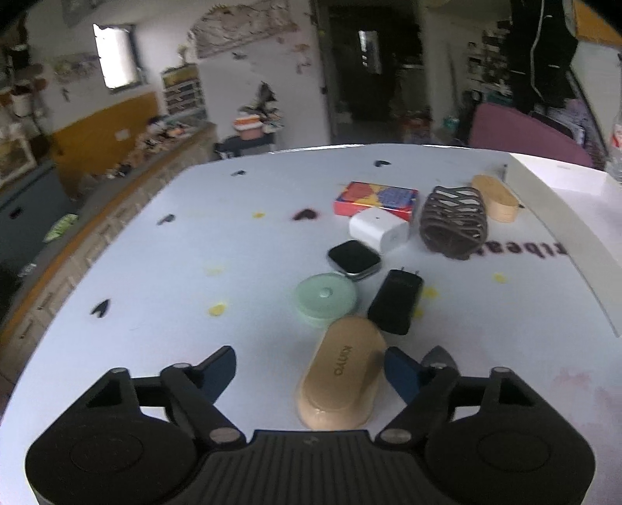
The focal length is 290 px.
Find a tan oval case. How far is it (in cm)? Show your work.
Position in the image: (340, 373)
Edges: (309, 365), (379, 384)
Span in pixels = √((379 - 309)² + (384 - 365)²) = 73 px
Real span ≈ 3.9 cm
Distance from the camera = focal length × real span / span in pixels = 290 × 3.9 / 73 = 15.5 cm
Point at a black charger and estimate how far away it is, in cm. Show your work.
Position in the image: (396, 301)
Edges: (376, 294), (415, 308)
Span in pixels = √((415 - 376)² + (308 - 294)²) = 41 px
Real span ≈ 3.0 cm
Distance from the camera = focal length × real span / span in pixels = 290 × 3.0 / 41 = 21.2 cm
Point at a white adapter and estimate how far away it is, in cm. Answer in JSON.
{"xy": [379, 229], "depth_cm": 25.6}
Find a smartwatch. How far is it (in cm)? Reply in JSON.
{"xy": [353, 258], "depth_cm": 25.2}
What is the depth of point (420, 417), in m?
0.067
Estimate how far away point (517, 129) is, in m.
0.781
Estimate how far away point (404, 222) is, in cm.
26.2
